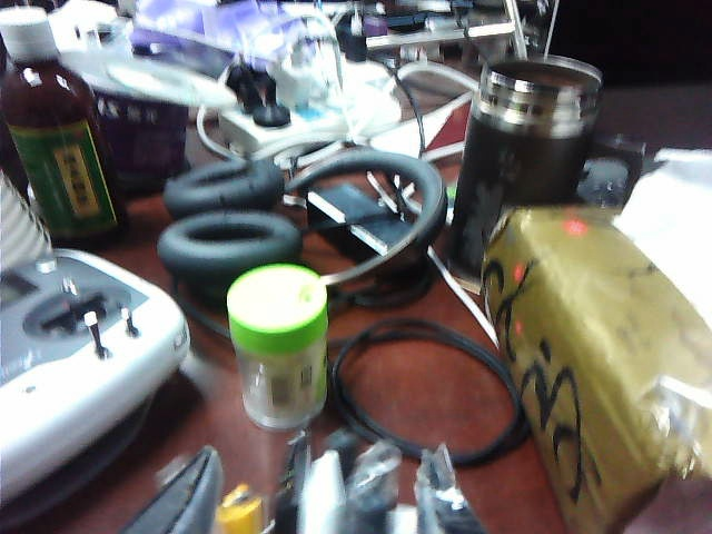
If the green-capped jar and the brown bottle at (48, 102) were packed in a box in reverse order from how the photo shows them, which side would the brown bottle at (48, 102) be on, left or right?
Answer:
right
Suppose the brown bottle at (48, 102) stays put and the green-capped jar is blown toward it. Would the green-capped jar drift to the right in the photo?
Answer:
no
Which half of the photo, right or left, would you crop off to keep the gold patterned box at (606, 349)?
Answer:
left
